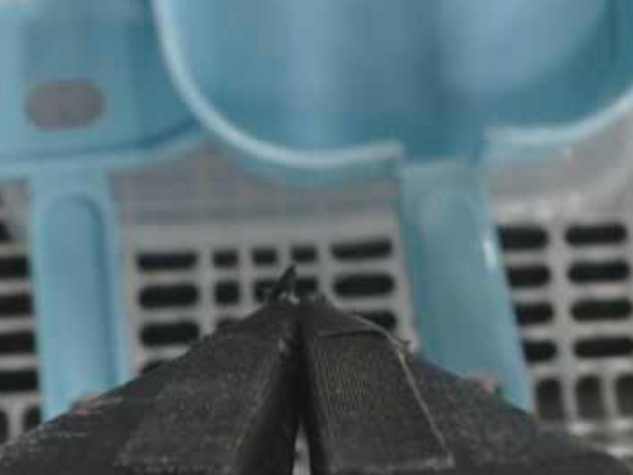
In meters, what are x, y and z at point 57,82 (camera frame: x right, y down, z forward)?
(-0.078, -0.047, 0.342)

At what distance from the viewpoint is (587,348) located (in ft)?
1.349

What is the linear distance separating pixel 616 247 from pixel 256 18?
15.9 cm

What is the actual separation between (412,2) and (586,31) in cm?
5.3

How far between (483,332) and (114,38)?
0.472 feet

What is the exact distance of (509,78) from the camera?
1.125ft

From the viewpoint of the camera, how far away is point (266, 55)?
34.4 centimetres

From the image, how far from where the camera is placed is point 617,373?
404 mm

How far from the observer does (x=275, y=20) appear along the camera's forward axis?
34.6cm

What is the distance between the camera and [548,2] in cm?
34.5

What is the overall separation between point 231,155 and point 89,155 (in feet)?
0.158

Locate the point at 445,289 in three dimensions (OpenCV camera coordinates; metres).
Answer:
(0.035, 0.014, 0.302)

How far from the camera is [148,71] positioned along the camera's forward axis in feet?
1.123

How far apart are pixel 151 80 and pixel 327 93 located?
5.3 centimetres

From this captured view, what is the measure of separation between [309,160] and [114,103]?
6.9 centimetres

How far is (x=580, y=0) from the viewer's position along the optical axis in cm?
34.4

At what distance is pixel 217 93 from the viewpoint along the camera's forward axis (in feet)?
1.092

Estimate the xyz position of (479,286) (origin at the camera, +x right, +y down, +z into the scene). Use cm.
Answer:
(4.4, 1.3, 30.2)
